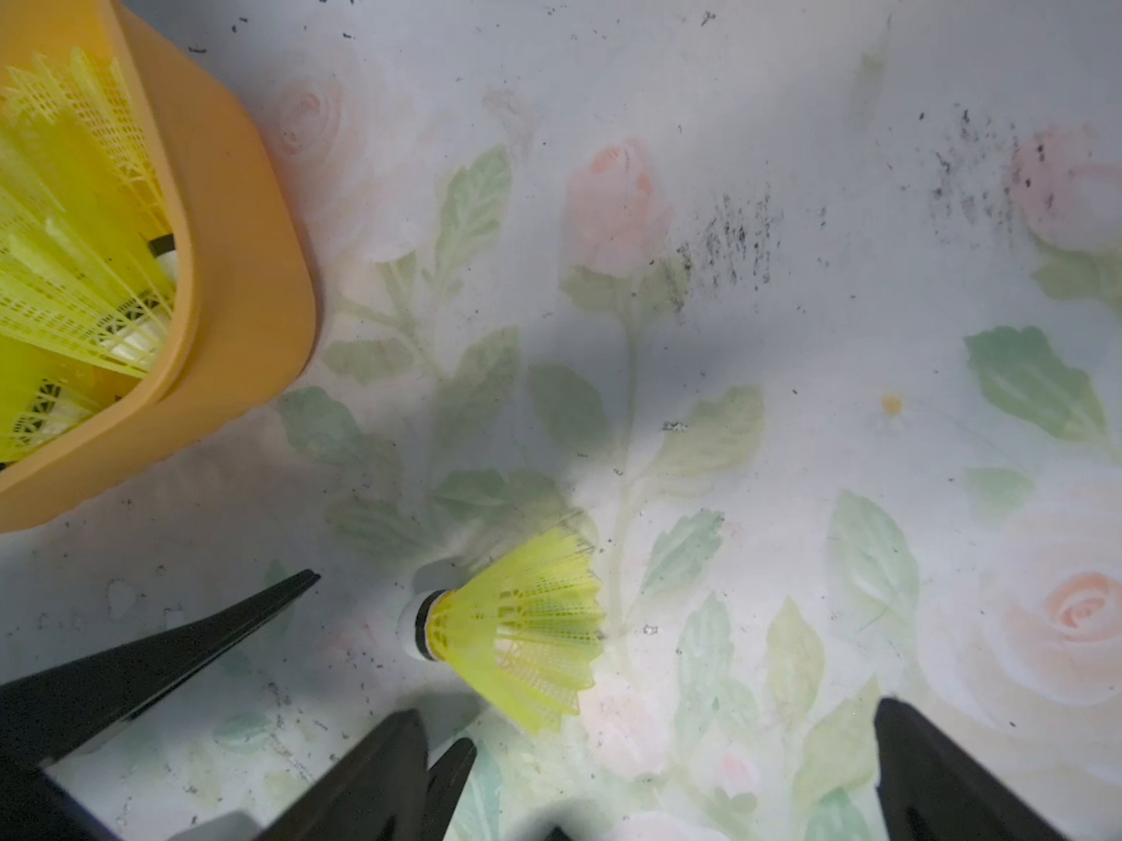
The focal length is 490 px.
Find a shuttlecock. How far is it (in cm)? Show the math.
Position in the image: (511, 630)
Edges: (484, 569), (561, 717)
Size in pixels = sqrt((561 - 484)^2 + (717 - 569)^2) = 167 px
True size: about 6.8 cm
Distance = focal length * true size / size in pixels = 490 * 6.8 / 167 = 20.0 cm
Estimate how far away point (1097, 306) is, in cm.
17.0
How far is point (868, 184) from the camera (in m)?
0.182
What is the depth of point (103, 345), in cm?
18.9
